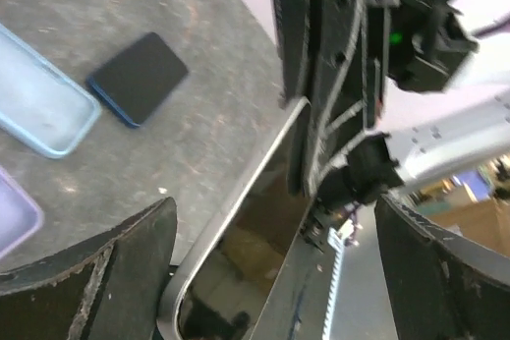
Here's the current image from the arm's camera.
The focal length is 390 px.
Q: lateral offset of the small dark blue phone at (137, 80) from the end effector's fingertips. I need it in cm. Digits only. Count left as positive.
+15.7
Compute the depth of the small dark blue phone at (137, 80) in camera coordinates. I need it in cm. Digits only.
42.7
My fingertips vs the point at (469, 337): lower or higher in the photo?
higher
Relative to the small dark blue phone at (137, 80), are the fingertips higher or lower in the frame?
lower
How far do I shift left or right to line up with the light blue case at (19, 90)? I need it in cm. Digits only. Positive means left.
+22.0
